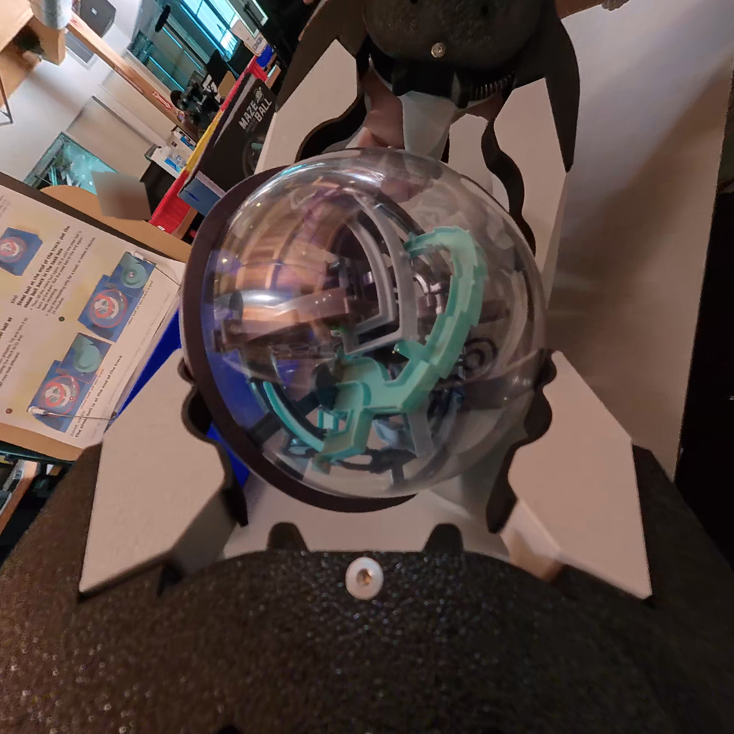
Could you check if the spot at (139, 374) is closer to the camera than 0.8 m?
Answer: Yes
Give the depth of the maze ball @ (357, 329) relative to the camera.
Answer: ~0.094 m
Taking depth into account, what's the distance between the spot at (348, 180) and the maze ball @ (357, 329)?
Answer: ~0.054 m
What distance separates the spot at (163, 359) from the camera?
Answer: ~0.431 m
Please report the distance between the lens and the spot at (348, 180).
Answer: ~0.105 m
is the spot at (287, 57) further away than 1.4 m from cam
Answer: Yes
